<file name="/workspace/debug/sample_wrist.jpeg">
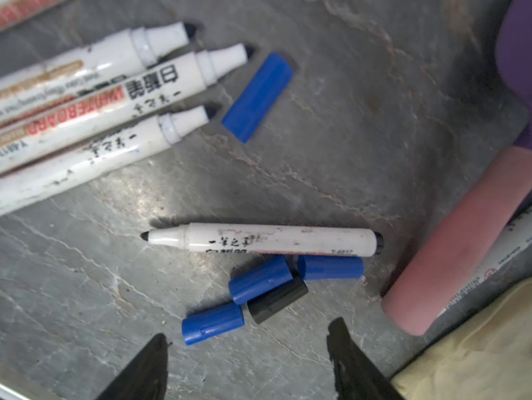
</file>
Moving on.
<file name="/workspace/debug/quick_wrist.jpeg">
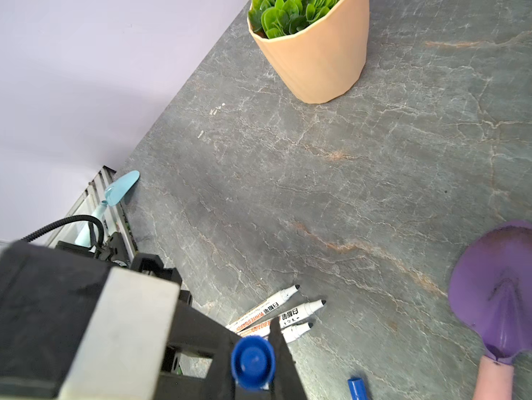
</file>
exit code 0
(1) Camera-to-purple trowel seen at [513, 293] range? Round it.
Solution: Close to 18 centimetres.
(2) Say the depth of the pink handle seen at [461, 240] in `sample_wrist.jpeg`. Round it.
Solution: Close to 12 centimetres.
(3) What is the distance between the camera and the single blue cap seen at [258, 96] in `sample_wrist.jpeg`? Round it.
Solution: That's 10 centimetres.
